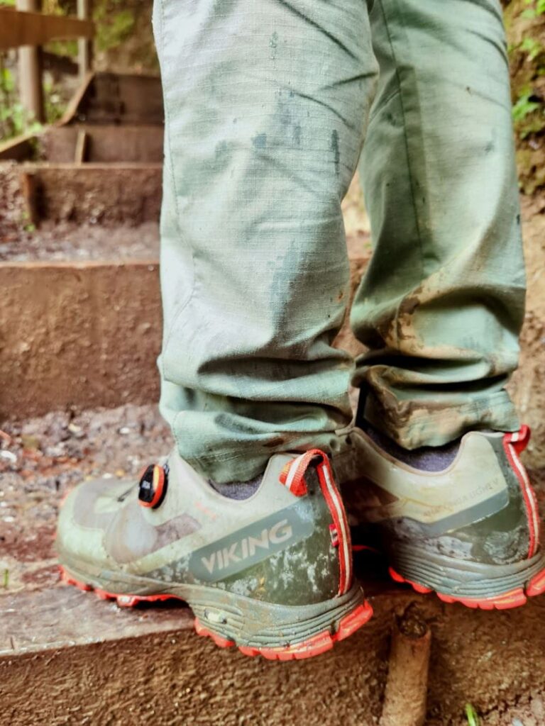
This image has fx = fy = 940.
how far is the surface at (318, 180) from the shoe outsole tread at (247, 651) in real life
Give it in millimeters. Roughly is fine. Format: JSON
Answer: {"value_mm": 404}
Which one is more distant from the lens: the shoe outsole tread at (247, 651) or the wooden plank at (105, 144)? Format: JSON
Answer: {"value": "wooden plank"}
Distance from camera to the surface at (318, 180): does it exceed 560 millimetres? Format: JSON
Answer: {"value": true}
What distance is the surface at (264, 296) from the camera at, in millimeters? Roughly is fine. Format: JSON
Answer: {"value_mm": 753}
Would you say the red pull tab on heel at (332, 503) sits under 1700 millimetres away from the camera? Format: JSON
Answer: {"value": true}
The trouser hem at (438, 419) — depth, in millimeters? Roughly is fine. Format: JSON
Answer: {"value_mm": 874}
